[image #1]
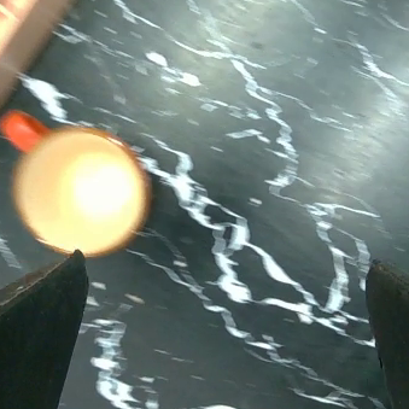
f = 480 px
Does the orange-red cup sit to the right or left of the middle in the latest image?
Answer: left
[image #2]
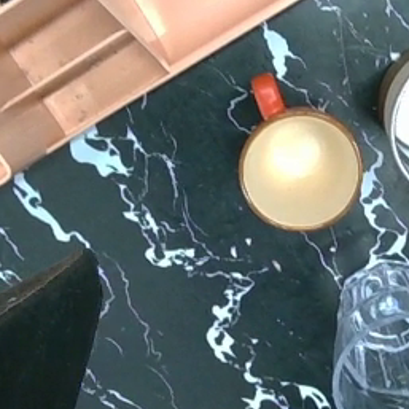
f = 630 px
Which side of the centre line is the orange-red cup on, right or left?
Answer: right
